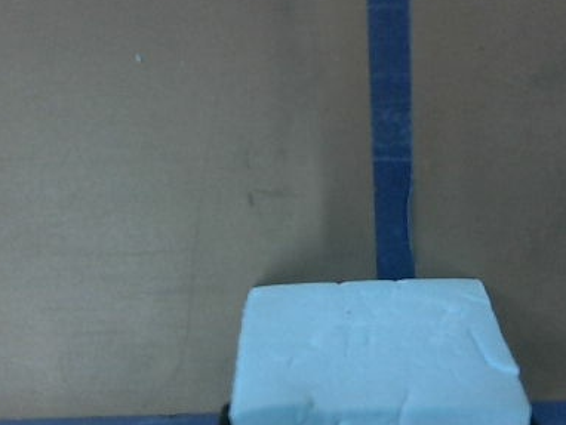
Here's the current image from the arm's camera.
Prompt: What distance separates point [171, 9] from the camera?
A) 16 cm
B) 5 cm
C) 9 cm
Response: A

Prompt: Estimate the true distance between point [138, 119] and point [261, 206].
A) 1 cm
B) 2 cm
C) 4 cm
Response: C

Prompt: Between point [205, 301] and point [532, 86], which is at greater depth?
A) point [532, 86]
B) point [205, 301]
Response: B

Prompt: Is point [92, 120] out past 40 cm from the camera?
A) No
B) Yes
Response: A

